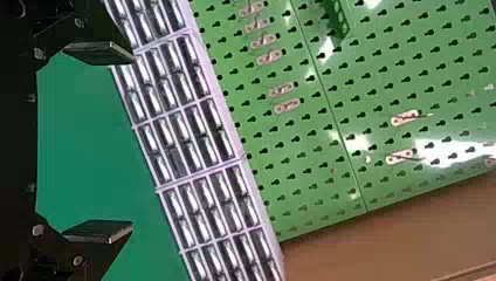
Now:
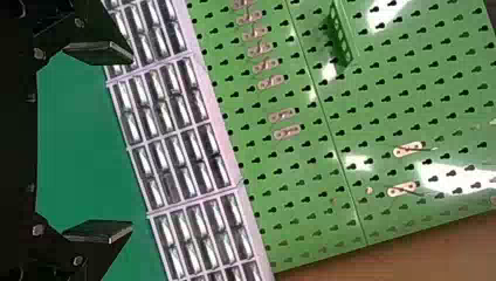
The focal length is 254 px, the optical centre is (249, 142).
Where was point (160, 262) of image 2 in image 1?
[172, 234]
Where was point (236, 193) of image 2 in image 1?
[241, 165]
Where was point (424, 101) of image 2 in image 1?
[420, 70]
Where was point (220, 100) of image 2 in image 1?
[220, 77]
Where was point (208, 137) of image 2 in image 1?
[211, 112]
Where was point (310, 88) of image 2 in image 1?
[308, 62]
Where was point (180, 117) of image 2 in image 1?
[183, 94]
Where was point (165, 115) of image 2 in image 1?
[168, 92]
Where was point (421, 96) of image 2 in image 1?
[417, 65]
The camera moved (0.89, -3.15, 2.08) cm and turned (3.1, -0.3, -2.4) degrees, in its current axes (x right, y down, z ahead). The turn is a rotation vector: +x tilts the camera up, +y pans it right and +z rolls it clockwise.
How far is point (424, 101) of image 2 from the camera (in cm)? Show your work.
In image 1: (420, 70)
Lens distortion: small
Corrected for the turn = (420, 70) rotated by (-3.1, 0.3, 2.4) degrees = (422, 92)
Shift in y = 92 − 101 = -9 px, too small to triangulate
Depth ≈ 69.0 cm
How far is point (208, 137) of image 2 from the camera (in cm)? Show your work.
In image 1: (211, 112)
Lens distortion: small
Corrected for the turn = (211, 112) rotated by (-3.1, 0.3, 2.4) degrees = (214, 124)
Shift in y = 124 − 137 = -13 px
Pixels from centre = 124 − 142 = -18 px
Depth = (focal length × move down − pixels from centre × move ahead) / shift = (254 × (-3.15) − (-18) × 2.08) / (-13) = (-800.1 − (-37.44)) / (-13) = -762.66 / (-13) = 58.7 cm
